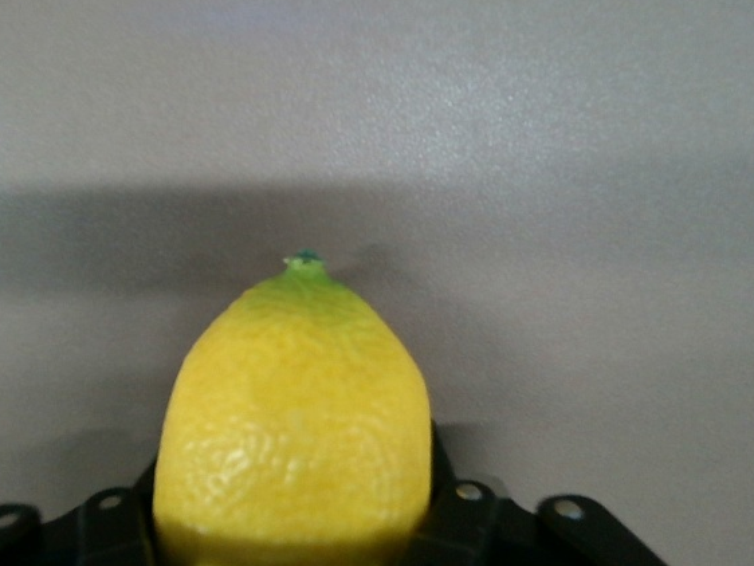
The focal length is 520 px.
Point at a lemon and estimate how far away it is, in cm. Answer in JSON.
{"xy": [295, 452], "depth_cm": 9.2}
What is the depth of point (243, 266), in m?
0.143
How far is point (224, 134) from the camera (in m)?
0.138
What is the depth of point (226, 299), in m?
0.144
